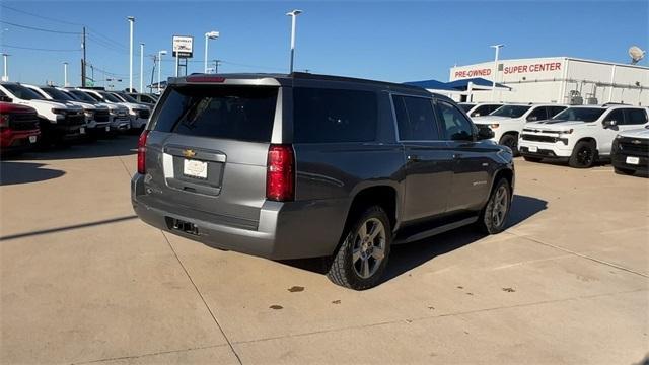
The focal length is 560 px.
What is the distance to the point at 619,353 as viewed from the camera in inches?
158

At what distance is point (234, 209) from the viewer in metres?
4.27

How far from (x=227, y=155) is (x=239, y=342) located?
1.37 metres

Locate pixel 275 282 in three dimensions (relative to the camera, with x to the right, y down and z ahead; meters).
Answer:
(-0.44, 0.89, 5.03)

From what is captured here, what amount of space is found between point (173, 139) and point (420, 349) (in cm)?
257

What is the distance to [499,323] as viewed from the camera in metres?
4.40

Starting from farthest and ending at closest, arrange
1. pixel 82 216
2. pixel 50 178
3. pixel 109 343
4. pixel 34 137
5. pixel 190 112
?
pixel 34 137 → pixel 50 178 → pixel 82 216 → pixel 190 112 → pixel 109 343

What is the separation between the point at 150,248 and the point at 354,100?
105 inches

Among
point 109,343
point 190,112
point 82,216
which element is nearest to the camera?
point 109,343

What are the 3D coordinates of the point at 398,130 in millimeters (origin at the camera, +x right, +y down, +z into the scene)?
(696, -494, 5324)

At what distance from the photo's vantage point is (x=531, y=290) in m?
5.23

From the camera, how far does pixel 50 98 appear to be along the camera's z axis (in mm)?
15938

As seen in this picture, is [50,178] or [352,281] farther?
[50,178]

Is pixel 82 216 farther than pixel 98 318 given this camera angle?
Yes

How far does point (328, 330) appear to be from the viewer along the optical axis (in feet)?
13.5

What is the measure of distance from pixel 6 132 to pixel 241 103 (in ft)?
32.1

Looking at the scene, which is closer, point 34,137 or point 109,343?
point 109,343

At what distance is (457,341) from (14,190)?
24.7 feet

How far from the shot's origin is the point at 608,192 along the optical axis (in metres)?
11.6

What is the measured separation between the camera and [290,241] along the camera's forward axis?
4223 millimetres

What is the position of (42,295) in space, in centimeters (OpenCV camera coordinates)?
(-223, 89, 444)

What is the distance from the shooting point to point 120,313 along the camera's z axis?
4172 millimetres

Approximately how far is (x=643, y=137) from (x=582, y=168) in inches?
87.2
